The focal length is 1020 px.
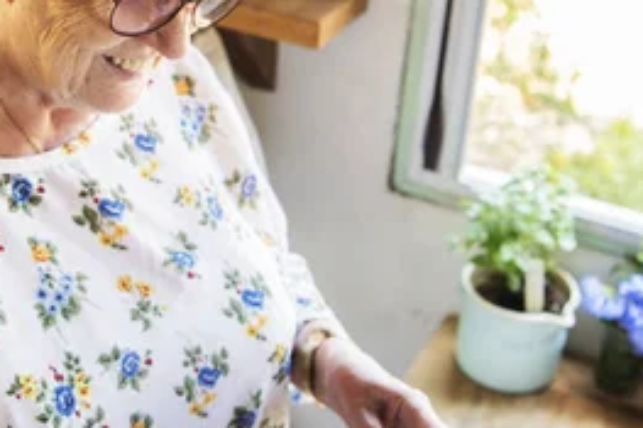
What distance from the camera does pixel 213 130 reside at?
1.07m

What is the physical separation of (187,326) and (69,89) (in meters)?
0.26

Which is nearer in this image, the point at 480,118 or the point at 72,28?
the point at 72,28

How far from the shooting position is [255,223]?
3.62 feet

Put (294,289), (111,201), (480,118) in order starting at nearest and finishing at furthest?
(111,201), (294,289), (480,118)

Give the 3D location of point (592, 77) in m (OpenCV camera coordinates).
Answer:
(0.37, -0.19, 1.46)

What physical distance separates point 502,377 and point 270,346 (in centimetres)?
45

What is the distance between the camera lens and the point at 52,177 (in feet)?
2.92

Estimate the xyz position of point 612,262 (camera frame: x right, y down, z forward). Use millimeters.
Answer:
(388, 64, 1437)

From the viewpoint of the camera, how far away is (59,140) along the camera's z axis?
905 mm

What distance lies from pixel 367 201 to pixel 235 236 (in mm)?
585

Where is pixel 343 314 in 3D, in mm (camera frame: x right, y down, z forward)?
(34, 164, 1712)

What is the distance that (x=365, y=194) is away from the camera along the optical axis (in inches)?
62.4

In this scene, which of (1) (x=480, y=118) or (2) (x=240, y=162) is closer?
(2) (x=240, y=162)

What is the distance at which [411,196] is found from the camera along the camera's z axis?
5.08 feet

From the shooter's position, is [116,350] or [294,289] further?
[294,289]

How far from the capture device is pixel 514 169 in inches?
60.1

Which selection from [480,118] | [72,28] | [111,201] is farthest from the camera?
[480,118]

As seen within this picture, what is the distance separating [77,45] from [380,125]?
78 centimetres

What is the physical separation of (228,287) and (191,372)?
3.5 inches

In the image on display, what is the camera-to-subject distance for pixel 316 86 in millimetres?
1540

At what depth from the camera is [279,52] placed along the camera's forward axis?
1.54m

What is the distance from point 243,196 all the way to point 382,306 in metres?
0.62
